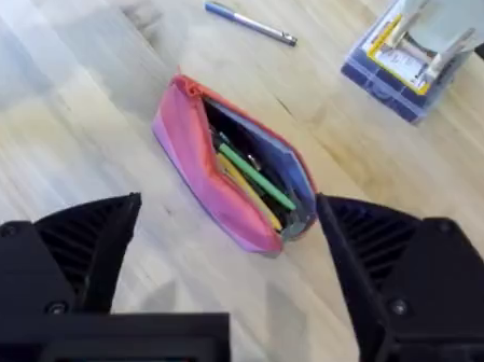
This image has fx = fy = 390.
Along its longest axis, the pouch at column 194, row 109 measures twenty-three centimetres.
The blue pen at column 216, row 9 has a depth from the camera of fifty-seven centimetres.
